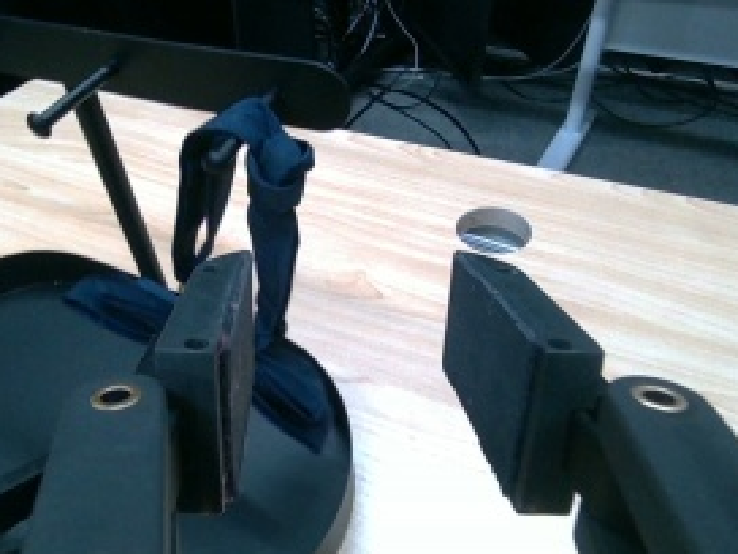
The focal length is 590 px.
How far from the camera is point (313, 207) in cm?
44.0

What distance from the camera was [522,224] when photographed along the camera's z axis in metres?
0.425

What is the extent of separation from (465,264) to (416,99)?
183.1 cm

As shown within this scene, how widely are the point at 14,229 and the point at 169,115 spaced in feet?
0.621

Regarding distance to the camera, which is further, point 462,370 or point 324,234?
point 324,234

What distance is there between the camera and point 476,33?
4.983 ft

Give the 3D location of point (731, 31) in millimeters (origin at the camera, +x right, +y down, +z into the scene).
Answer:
(776, -531, 1364)

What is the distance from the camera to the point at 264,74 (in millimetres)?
186

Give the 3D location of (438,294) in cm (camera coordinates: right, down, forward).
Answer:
(4.2, 1.1, 37.2)

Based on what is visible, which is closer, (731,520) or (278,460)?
(731,520)

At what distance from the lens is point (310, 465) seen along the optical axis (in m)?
0.286

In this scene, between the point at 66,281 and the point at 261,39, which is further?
the point at 261,39

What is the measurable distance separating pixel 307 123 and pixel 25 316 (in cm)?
27.5

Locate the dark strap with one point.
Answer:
(275, 243)

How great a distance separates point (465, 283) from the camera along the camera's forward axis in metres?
0.102

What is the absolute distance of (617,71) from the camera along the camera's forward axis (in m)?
1.897

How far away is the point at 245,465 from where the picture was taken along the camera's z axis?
0.286 metres

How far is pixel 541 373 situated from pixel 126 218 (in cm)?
24.7
